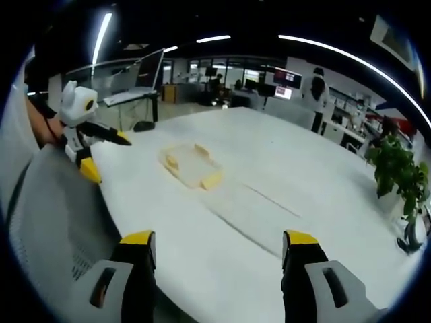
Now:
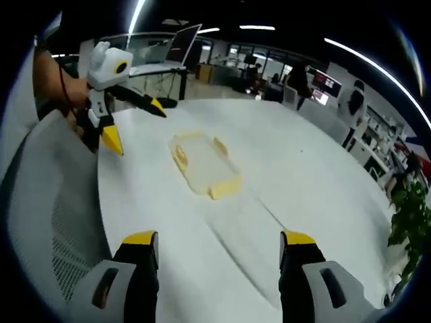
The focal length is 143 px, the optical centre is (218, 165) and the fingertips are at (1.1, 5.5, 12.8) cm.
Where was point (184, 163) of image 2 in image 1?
[175, 168]
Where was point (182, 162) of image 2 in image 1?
[173, 167]
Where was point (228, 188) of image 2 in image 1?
[216, 179]
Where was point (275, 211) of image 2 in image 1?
[262, 191]
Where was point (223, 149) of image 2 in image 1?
[204, 151]
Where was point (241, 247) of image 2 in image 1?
[241, 221]
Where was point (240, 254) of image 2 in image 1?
[242, 226]
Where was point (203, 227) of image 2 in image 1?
[203, 212]
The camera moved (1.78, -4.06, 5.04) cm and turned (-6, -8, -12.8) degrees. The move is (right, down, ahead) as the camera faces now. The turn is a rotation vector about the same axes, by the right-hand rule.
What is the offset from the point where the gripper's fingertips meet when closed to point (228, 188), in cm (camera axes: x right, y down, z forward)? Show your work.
Same point in image 1: (216, 179)
Lens distortion: small
Corrected for the turn = (216, 179) rotated by (6, 8, 12.8) degrees = (234, 166)
Disparity in y = 166 − 188 = -22 px
Pixels from centre = 166 − 165 = 1 px
Depth = (focal length × move down − pixels from centre × move ahead) / disparity = (143 × (-4.06) − 1 × 5.04) / (-22) = (-580.58 − 5.04) / (-22) = -585.62 / (-22) = 26.6 cm
Right of the camera ≈ 2.0 cm
Down from the camera ≈ 4.2 cm
Offset = (right, down, depth) − fingertips = (2.0, 4.2, 26.6) − (1.1, 5.5, 12.8) = (0.9, -1.3, 13.8) cm
Between the fingers? no
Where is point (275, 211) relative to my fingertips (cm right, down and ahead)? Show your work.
Same point in image 1: (262, 191)
Lens distortion: too large to triangulate
Estimated depth ≈ 24.8 cm
Right of the camera ≈ 10.9 cm
Down from the camera ≈ 8.8 cm
Offset = (right, down, depth) − fingertips = (10.9, 8.8, 24.8) − (1.1, 5.5, 12.8) = (9.8, 3.3, 12.0) cm
Between the fingers? no
